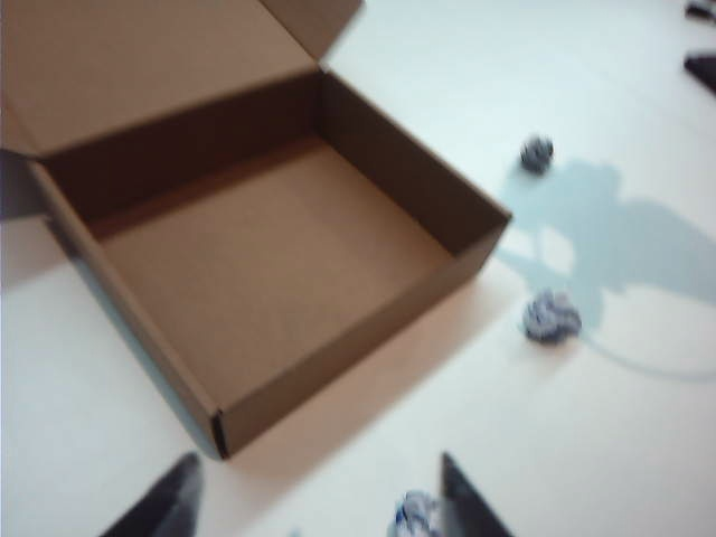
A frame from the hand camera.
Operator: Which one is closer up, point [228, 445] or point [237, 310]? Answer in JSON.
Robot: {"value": "point [228, 445]"}
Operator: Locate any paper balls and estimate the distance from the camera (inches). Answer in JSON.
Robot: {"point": [414, 516], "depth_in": 10}
